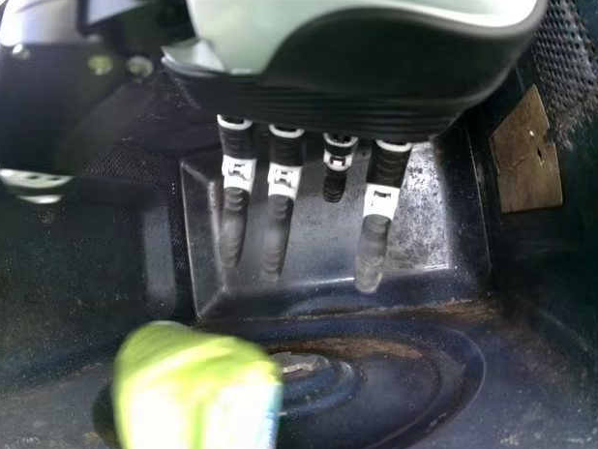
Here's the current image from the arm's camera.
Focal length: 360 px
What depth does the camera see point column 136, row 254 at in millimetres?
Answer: 300 mm
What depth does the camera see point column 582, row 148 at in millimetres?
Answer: 99 mm
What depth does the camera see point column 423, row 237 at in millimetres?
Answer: 319 mm
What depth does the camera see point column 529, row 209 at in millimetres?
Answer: 168 mm
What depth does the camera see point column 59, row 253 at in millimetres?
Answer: 226 mm
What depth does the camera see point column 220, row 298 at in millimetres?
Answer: 359 mm
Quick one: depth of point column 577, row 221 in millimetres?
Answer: 114 mm
